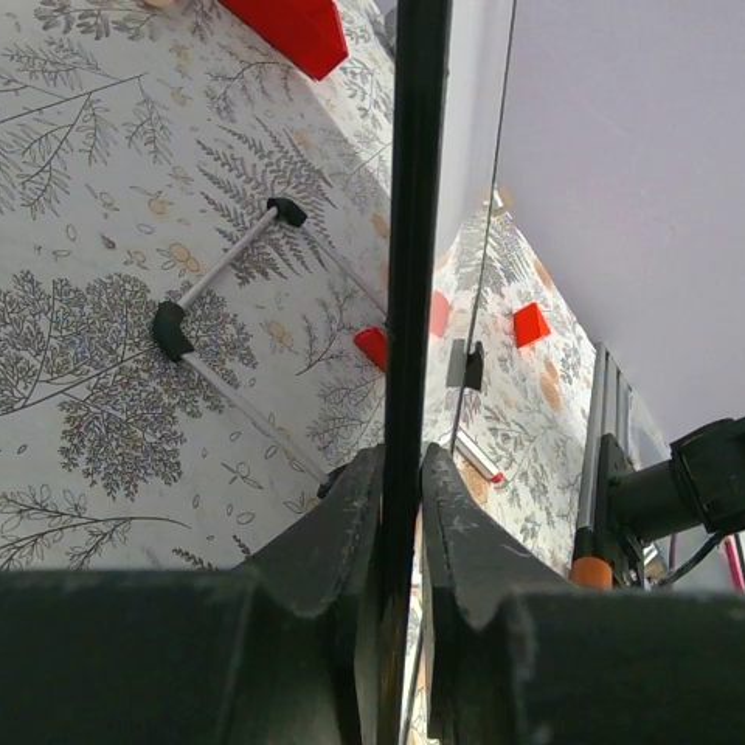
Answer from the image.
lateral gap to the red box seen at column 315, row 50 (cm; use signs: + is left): +6.7
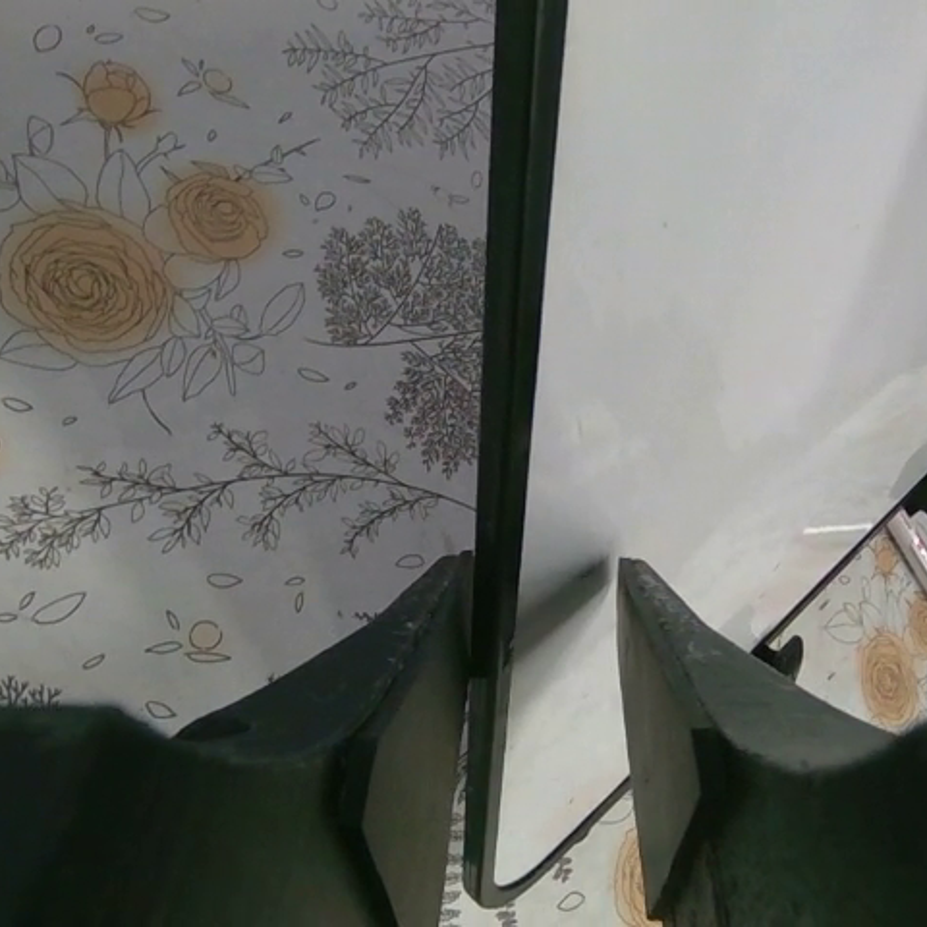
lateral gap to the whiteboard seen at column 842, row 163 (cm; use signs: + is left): -5.6
